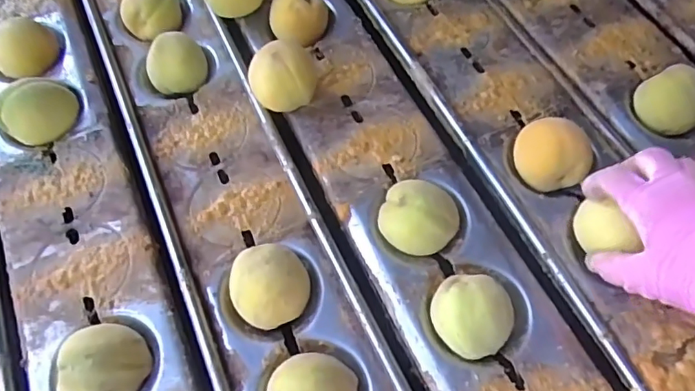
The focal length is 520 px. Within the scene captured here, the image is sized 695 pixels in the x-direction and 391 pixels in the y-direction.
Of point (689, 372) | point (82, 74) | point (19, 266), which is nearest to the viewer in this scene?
point (689, 372)

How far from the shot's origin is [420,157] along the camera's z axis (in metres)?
0.49

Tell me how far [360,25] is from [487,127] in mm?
186

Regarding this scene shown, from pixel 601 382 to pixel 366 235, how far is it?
21.5 cm

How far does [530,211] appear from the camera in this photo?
0.47 m

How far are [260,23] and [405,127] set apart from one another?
0.716 ft

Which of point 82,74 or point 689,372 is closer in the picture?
point 689,372

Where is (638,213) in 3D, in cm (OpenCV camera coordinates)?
(20.7, 1.3, 37.2)

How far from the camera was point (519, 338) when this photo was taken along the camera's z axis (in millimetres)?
415

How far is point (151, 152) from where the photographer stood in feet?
1.68

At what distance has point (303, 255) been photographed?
0.46 m

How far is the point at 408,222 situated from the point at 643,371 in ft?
0.69

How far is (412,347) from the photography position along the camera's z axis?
16.47 inches

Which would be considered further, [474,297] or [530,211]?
[530,211]

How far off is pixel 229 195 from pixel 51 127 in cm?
19.3

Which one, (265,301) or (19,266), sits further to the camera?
(19,266)

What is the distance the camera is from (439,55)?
1.824 ft

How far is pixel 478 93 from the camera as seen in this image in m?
0.53

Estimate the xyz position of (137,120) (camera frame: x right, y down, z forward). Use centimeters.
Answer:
(-21.1, -7.5, 52.6)

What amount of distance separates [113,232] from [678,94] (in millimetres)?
538

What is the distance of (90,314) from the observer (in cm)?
44.2

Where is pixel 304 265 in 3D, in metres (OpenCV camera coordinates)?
(-0.038, 0.061, 0.458)

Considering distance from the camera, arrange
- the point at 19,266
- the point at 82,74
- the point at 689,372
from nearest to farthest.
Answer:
the point at 689,372, the point at 19,266, the point at 82,74
